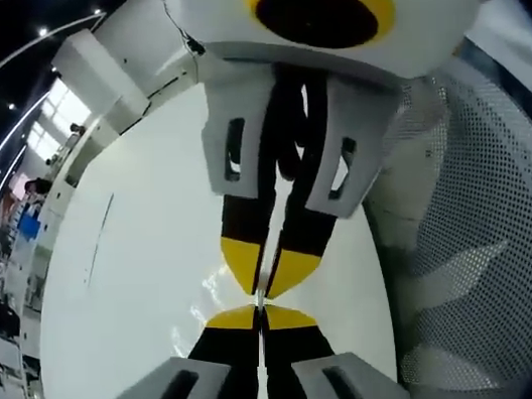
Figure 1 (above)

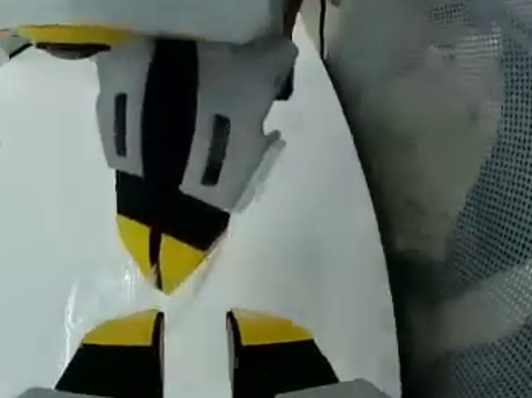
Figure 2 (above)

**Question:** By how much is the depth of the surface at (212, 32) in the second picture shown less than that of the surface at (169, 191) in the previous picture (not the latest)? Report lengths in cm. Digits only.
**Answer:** 32.4

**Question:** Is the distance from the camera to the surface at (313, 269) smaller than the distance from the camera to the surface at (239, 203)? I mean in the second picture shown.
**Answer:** No.

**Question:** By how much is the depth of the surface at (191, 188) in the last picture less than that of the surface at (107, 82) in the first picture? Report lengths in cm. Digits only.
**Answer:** 268.8

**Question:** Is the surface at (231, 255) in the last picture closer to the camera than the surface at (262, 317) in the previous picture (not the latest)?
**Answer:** No.

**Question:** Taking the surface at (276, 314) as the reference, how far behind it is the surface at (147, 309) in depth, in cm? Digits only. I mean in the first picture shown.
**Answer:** 16.7

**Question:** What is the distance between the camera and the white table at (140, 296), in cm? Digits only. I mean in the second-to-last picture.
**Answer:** 27.6

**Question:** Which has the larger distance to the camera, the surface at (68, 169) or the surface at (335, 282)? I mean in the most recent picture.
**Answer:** surface at (68, 169)

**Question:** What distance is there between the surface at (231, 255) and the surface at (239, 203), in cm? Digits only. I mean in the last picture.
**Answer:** 14.5

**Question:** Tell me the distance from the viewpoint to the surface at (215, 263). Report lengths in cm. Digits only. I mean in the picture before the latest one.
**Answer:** 26.1

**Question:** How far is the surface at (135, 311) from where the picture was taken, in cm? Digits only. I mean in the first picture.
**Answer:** 26.4

